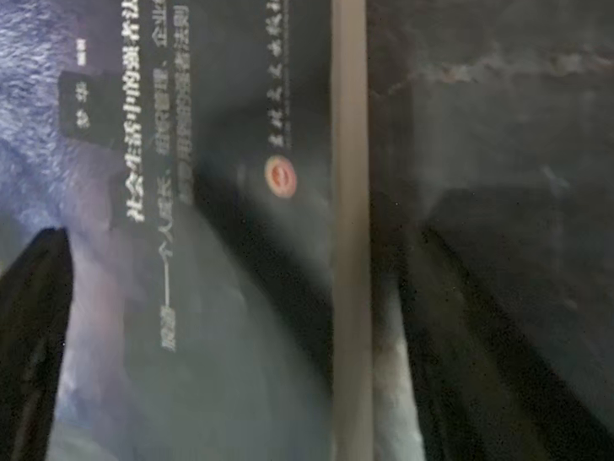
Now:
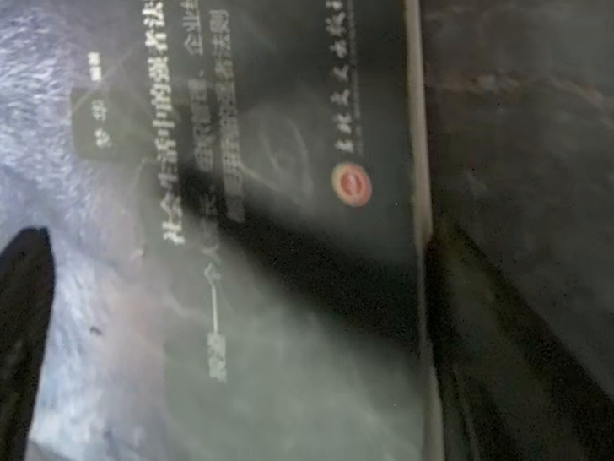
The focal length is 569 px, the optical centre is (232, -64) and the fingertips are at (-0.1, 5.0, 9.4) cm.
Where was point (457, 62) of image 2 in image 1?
[528, 41]
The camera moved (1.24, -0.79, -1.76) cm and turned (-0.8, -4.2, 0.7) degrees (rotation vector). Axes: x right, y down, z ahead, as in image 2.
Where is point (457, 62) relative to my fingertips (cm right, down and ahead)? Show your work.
In image 1: (528, 41)
Lens distortion: small
With the camera's turn undone = (528, 41) rotated by (0.8, 4.2, -0.7) degrees = (584, 33)
Shift in x = 584 − 457 = 127 px
Pixels from centre = 584 − 232 = 352 px
Depth = (focal length × move right − pixels from centre × move ahead) ÷ shift = (569 × 1.24 − 352 × (-1.76)) ÷ 127 = (705.56 − (-619.52)) ÷ 127 = 1325.08 ÷ 127 = 10.4 cm
Right of the camera = (x − centre x) × depth ÷ focal length = (457 − 232) × 10.4 ÷ 569 = 4.1 cm
Down from the camera = (y − centre y) × depth ÷ focal length = (62 − (-64)) × 10.4 ÷ 569 = 2.3 cm
From the fingertips = (right, down, depth) − fingertips = (4.1, 2.3, 10.4) − (-0.1, 5.0, 9.4) = (4.2, -2.7, 1.0) cm
Would the fingertips close on that exact spot? no
